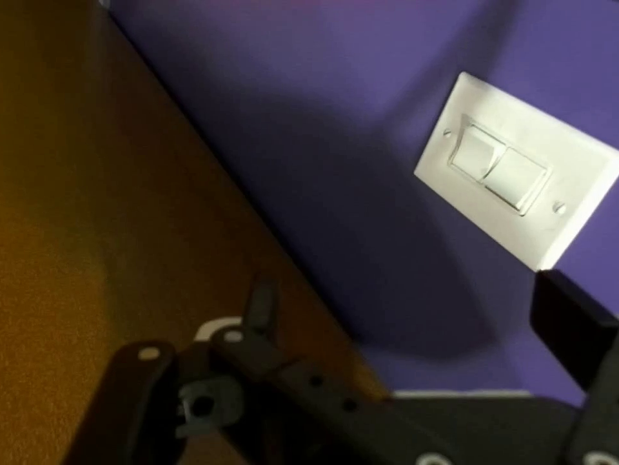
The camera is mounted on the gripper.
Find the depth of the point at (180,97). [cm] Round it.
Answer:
~75 cm
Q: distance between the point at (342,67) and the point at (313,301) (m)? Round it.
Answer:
~0.21 m
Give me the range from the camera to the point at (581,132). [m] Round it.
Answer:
~0.26 m
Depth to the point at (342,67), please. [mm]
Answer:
~425 mm
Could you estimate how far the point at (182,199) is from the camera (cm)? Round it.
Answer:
~50 cm
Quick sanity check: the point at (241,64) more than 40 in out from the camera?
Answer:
no
